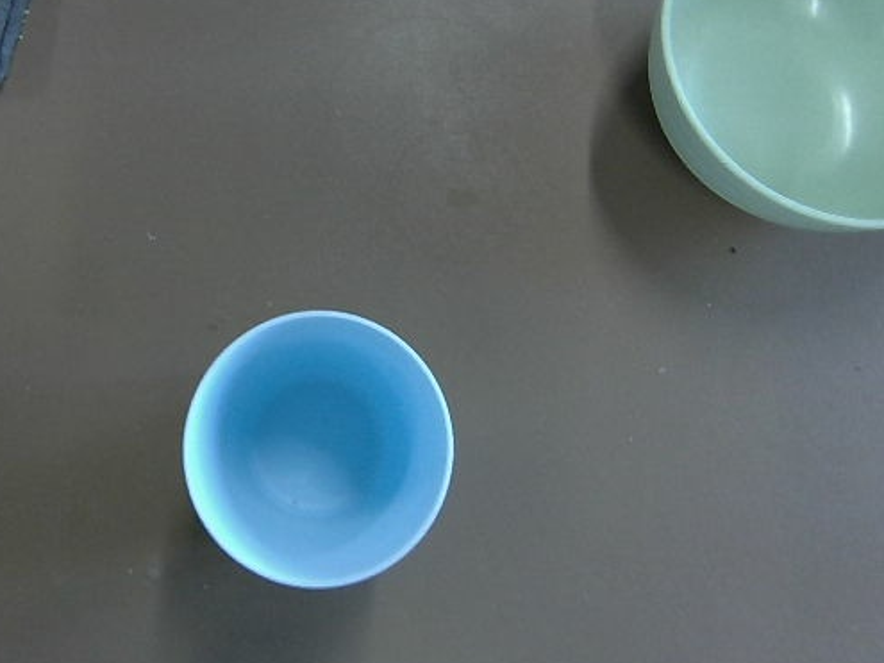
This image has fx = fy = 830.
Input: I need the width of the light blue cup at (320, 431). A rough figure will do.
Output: about 3 inches
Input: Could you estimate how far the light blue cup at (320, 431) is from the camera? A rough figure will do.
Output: about 12 inches
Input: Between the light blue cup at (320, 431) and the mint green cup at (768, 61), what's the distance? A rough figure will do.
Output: about 9 inches
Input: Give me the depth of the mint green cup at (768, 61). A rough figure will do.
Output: about 13 inches
